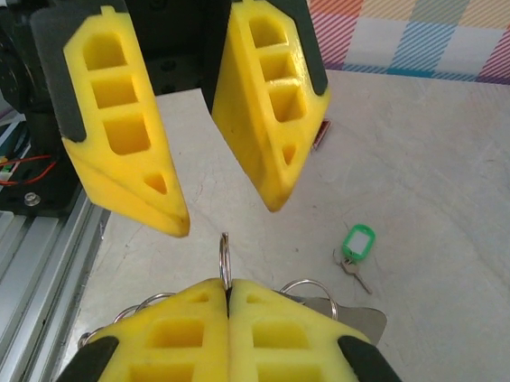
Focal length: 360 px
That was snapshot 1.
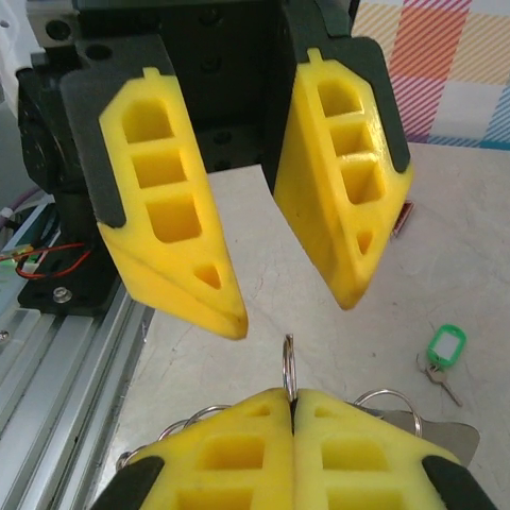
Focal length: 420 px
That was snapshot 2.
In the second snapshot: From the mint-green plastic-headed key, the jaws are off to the left as seen in the photo.
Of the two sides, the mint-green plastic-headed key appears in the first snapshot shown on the right.
